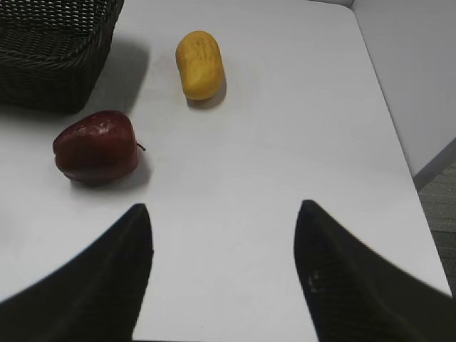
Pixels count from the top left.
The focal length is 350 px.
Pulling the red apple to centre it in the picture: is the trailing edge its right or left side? left
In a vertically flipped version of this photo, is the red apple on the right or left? left
